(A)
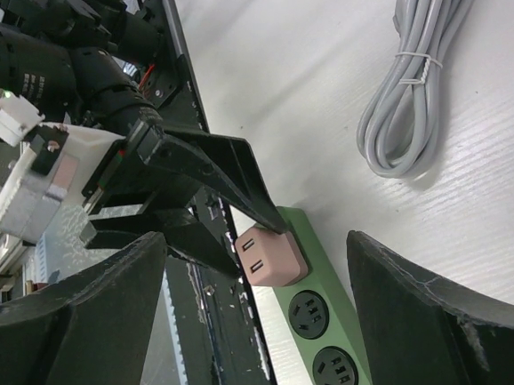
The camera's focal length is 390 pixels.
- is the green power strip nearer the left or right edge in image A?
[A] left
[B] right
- B
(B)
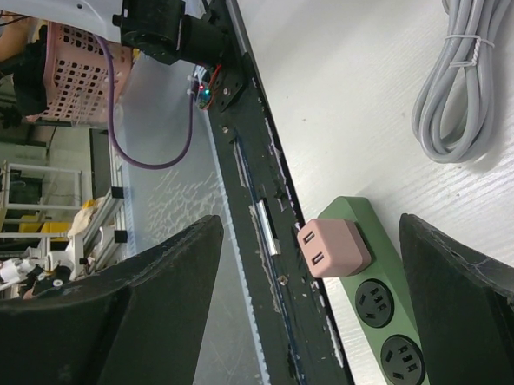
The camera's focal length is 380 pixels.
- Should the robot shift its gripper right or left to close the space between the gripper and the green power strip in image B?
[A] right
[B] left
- A
